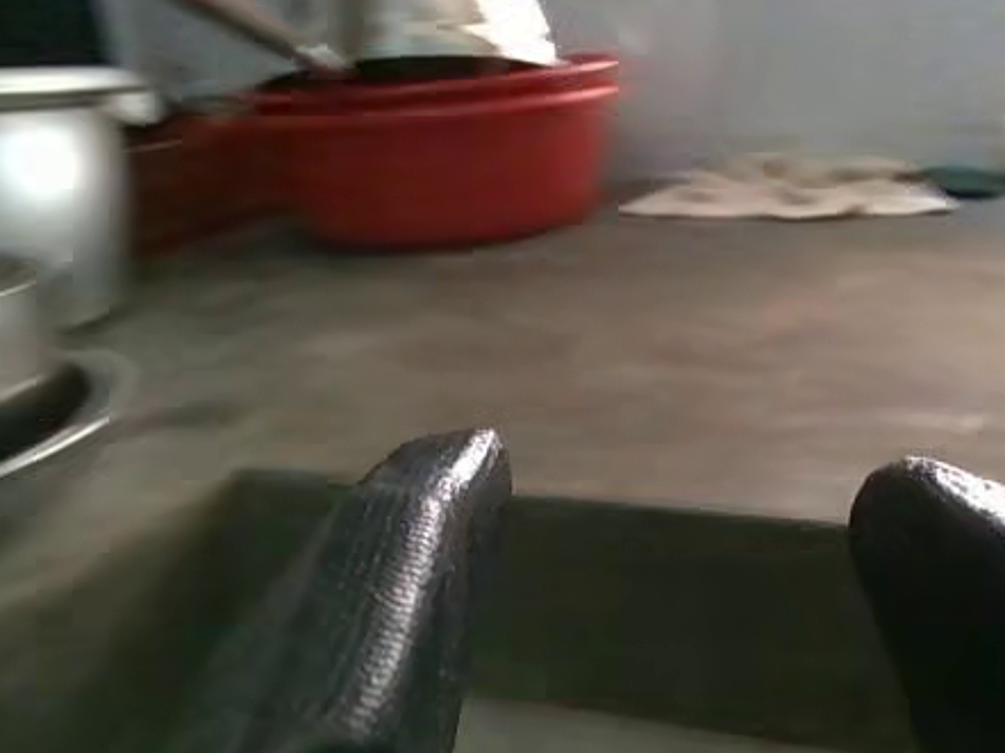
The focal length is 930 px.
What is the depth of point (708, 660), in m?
0.266
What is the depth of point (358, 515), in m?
0.075
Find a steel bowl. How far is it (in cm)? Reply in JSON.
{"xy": [383, 5], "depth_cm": 59.6}
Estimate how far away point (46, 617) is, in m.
0.243
